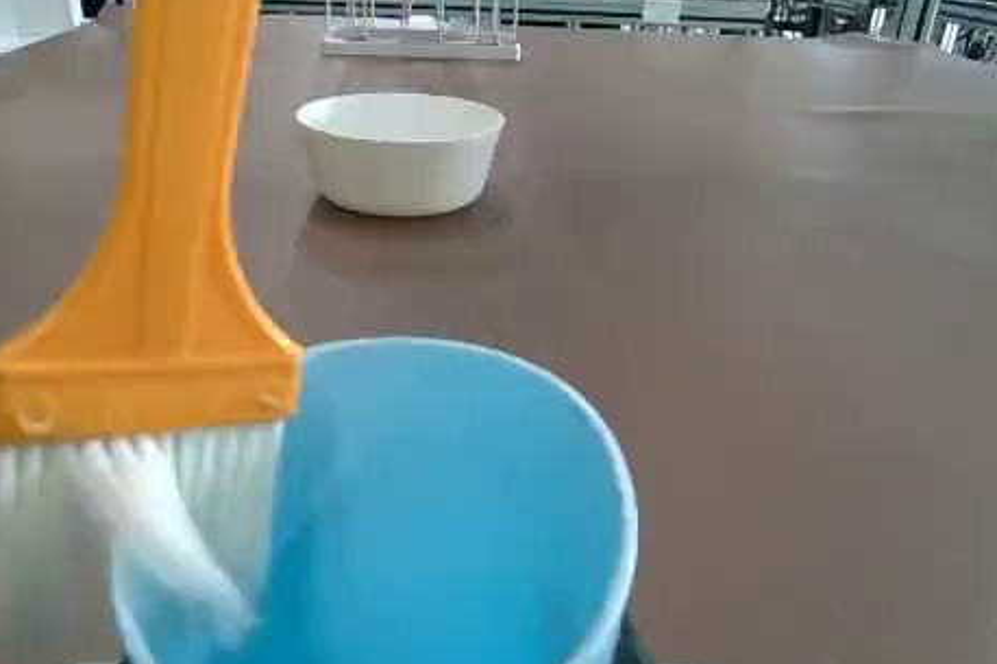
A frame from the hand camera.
**Question:** What is the lateral distance, with direction, from the gripper tips to the brush at pixel (138, 403)? Round it.
**Answer:** left 3 cm

**Question:** on the wrist cam picture how far up or down is the brush at pixel (138, 403) from where the fingers aim
Round it.
**Answer:** up 5 cm

**Question:** Depth estimate for the brush at pixel (138, 403), please. Round it.
**Answer:** 11 cm

